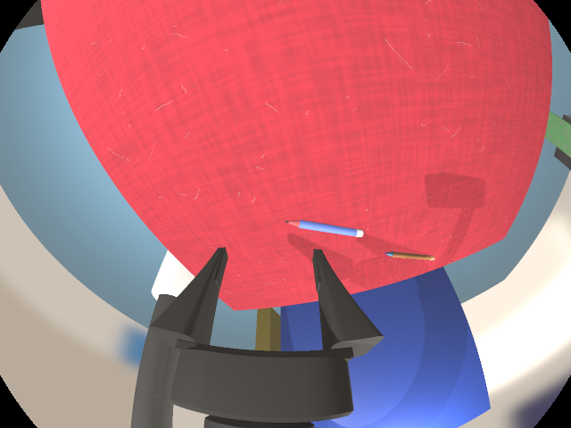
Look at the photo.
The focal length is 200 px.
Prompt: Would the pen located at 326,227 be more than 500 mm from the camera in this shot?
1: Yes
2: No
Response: 2: No

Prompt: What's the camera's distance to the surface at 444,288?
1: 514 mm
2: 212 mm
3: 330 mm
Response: 1: 514 mm

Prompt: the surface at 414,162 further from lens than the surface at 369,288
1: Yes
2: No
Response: 2: No

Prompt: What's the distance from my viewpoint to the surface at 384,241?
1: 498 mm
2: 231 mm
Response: 2: 231 mm

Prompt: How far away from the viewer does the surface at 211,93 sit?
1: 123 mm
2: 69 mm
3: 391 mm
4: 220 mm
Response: 1: 123 mm

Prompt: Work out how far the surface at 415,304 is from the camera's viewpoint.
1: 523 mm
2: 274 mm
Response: 1: 523 mm

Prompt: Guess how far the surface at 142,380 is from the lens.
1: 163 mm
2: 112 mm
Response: 1: 163 mm

